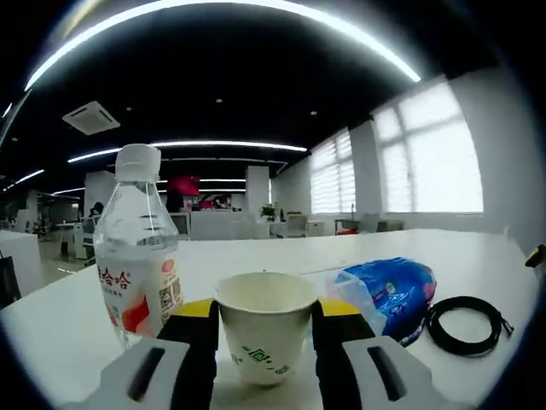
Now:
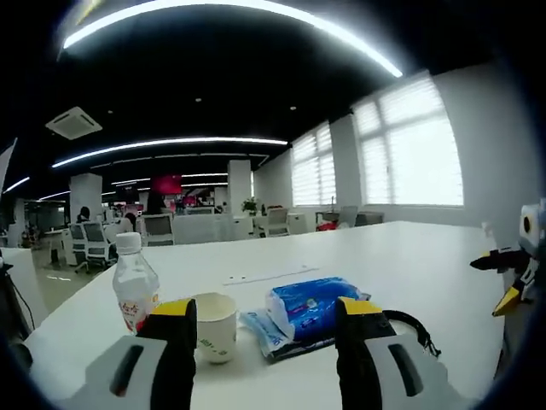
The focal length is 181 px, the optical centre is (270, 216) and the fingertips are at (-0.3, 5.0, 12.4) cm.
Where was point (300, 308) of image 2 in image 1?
[381, 294]
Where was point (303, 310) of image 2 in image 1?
[384, 297]
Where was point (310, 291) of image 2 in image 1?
[390, 271]
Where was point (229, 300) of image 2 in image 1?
[297, 282]
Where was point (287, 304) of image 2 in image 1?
[370, 288]
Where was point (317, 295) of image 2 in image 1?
[398, 276]
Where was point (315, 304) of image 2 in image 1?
[394, 289]
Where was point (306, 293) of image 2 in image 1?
[386, 273]
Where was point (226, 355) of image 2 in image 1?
[284, 374]
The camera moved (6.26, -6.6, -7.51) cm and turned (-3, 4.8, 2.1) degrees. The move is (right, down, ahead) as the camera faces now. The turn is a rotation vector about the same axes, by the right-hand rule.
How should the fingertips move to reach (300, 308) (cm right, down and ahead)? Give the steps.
Same point in image 1: (381, 294)
Lens distortion: too large to triangulate
Depth ~ 23.5 cm
Right of the camera ~ 4.3 cm
Down from the camera ~ 13.3 cm
Offset = (right, down, depth) - fingertips = (4.3, 13.3, 23.5) - (-0.3, 5.0, 12.4) = (4.6, 8.3, 11.1) cm
Would closing now pinch that exact spot? no
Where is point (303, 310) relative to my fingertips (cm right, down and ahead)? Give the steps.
Same point in image 1: (384, 297)
Lens distortion: too large to triangulate
Depth ~ 23.3 cm
Right of the camera ~ 4.7 cm
Down from the camera ~ 13.5 cm
Offset = (right, down, depth) - fingertips = (4.7, 13.5, 23.3) - (-0.3, 5.0, 12.4) = (5.0, 8.5, 10.9) cm
Would closing now pinch that exact spot? no
